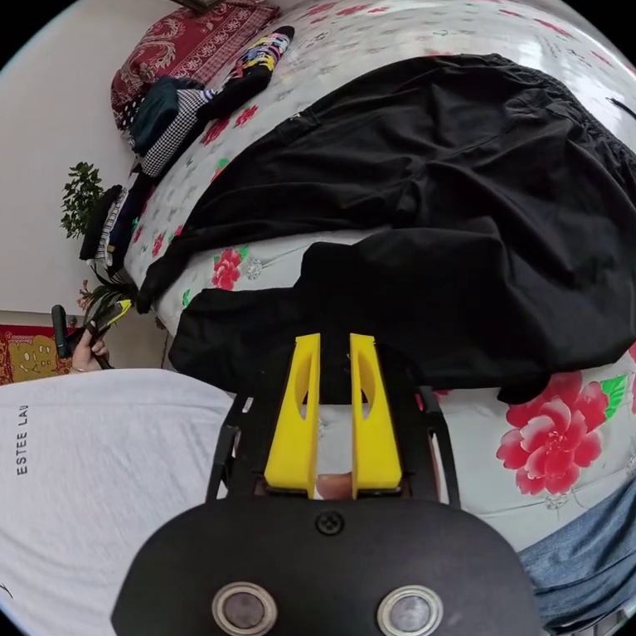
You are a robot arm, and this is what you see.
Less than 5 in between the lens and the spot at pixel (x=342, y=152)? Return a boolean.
false
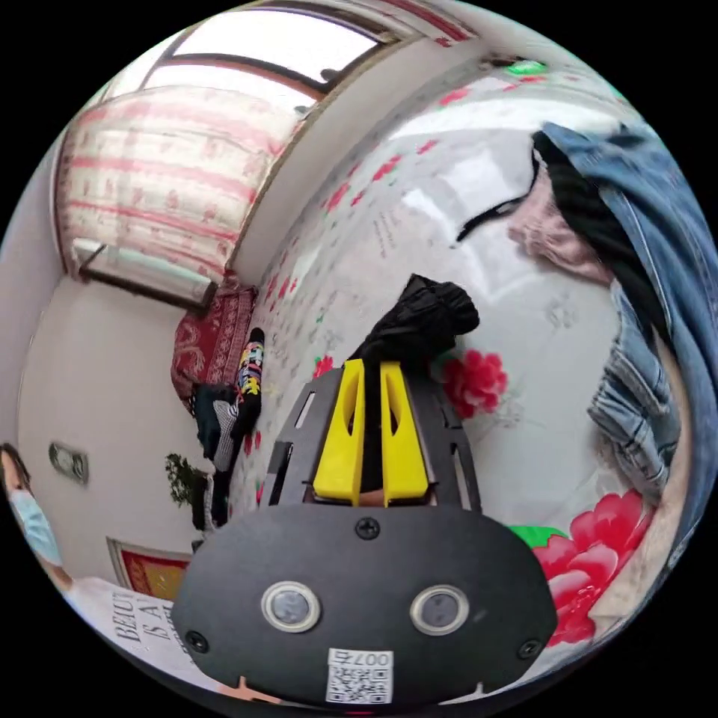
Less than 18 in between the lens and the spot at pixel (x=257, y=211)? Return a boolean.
false
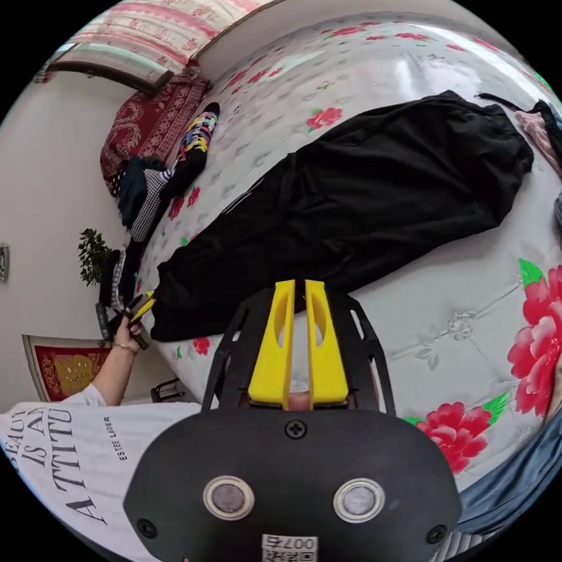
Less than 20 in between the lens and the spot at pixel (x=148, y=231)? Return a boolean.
false
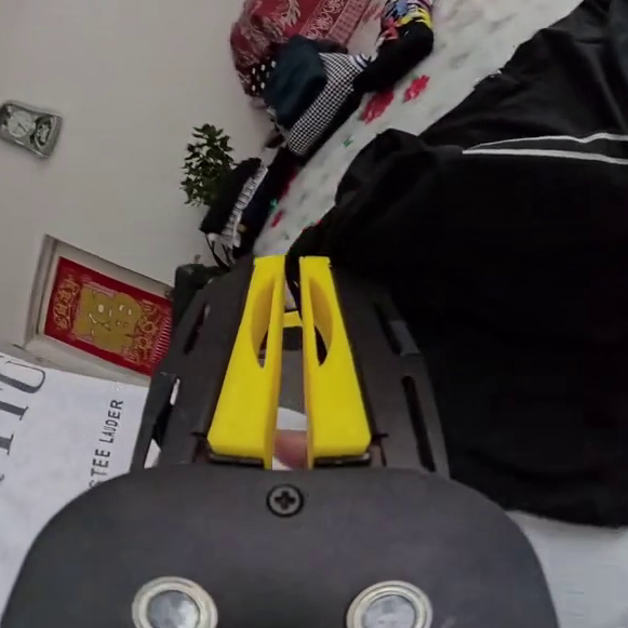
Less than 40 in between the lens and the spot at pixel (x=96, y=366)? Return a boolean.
false
